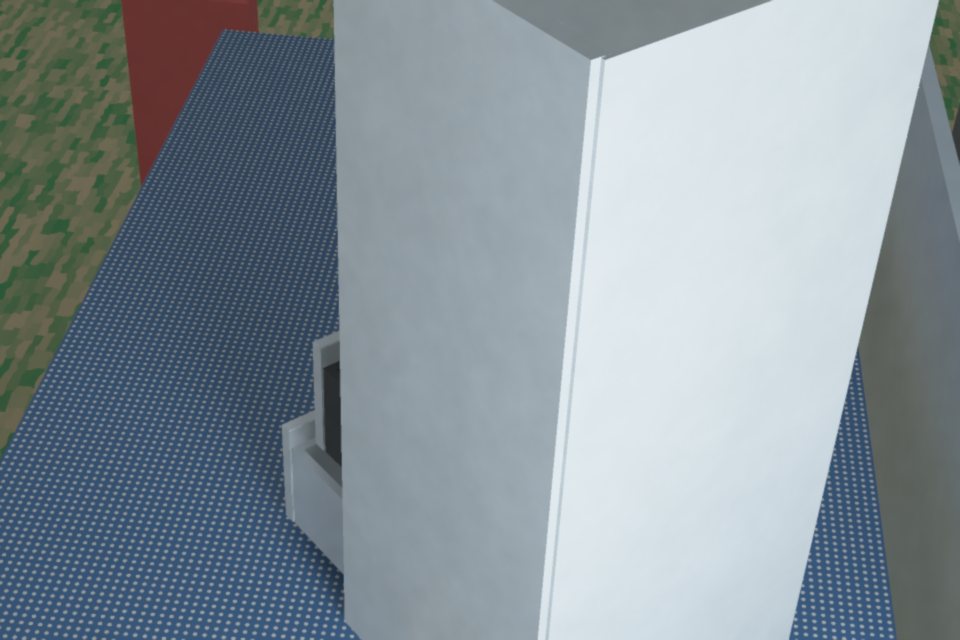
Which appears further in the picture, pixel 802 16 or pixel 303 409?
pixel 303 409

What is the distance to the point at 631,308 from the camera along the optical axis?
1000 millimetres

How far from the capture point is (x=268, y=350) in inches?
68.08

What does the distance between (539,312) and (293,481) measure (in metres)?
0.544

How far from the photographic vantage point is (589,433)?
104.3 cm

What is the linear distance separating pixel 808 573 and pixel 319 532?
46.0cm

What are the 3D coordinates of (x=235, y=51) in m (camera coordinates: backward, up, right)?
(-2.265, 0.383, -0.349)

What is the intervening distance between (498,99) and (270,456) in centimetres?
73.8

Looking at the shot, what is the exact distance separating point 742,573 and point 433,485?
0.281 meters

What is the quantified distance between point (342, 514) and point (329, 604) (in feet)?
0.309

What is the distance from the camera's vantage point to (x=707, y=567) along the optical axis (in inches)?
49.14

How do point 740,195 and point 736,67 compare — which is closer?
point 736,67

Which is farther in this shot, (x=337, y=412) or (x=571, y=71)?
(x=337, y=412)

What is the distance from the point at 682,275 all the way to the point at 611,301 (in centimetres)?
6.2

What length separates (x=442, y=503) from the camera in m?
1.190

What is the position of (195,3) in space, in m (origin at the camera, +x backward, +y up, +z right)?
(-2.623, 0.523, -0.470)

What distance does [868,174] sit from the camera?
1098mm

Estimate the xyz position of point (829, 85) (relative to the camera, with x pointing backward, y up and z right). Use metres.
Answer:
(-1.012, 0.149, 0.223)

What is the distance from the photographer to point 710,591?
50.12 inches

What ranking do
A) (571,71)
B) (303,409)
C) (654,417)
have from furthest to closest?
1. (303,409)
2. (654,417)
3. (571,71)

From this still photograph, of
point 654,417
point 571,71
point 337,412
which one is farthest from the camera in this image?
point 337,412

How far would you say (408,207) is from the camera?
1.074 m

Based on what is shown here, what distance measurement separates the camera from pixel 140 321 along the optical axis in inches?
69.33
